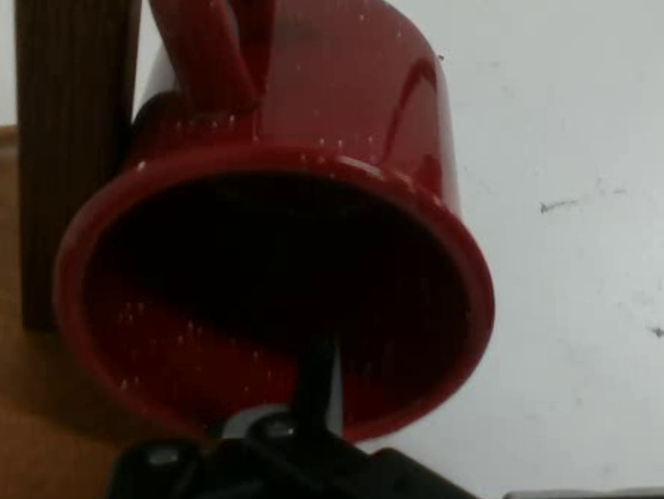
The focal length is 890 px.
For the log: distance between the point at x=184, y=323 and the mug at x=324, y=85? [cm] Close to 8.9 cm.
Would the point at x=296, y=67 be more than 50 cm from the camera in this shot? No.
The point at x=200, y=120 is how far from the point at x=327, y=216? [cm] Estimated: 11.0 cm.
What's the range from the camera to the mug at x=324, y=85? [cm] About 19.9 cm.
